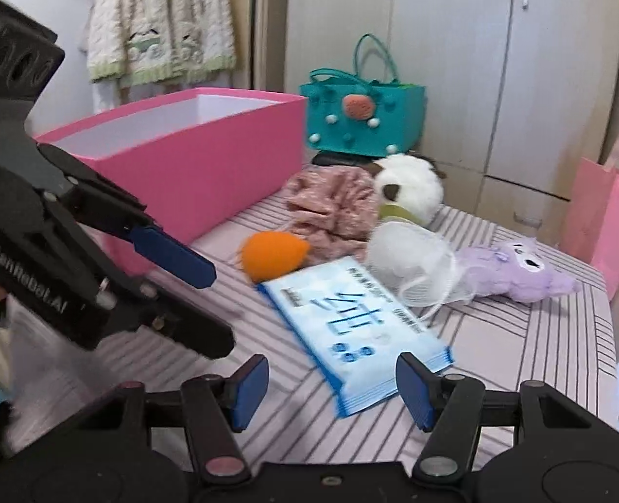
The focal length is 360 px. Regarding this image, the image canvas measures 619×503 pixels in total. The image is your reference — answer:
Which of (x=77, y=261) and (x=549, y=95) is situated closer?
(x=77, y=261)

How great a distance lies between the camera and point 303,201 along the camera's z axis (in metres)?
0.294

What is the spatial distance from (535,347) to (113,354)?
0.309 metres

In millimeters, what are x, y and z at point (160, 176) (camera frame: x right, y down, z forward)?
(-123, -63, 278)

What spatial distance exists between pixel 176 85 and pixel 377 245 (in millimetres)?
1382

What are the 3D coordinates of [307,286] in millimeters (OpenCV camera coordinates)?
(-1, 26, 262)

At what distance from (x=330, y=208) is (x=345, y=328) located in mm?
107

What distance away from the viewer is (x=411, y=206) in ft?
1.124

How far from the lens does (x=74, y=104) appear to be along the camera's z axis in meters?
1.368

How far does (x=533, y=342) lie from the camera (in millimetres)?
238

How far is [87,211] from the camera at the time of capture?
0.174m

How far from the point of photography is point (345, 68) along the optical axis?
41.57 inches

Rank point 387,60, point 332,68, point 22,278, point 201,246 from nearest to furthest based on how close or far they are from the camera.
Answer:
point 22,278, point 201,246, point 387,60, point 332,68

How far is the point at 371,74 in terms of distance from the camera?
1.031m

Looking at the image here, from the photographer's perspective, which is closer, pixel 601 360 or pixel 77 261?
pixel 77 261

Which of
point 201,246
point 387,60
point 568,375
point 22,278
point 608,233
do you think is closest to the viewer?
point 22,278

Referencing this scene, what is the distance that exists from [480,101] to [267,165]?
2.726ft

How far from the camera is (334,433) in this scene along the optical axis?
0.179 meters

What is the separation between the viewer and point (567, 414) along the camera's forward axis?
0.207 ft

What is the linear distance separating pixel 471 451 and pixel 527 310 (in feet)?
0.878

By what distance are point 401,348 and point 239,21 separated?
1.426 meters

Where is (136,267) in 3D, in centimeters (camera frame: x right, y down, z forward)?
(-14.8, 1.1, 28.5)
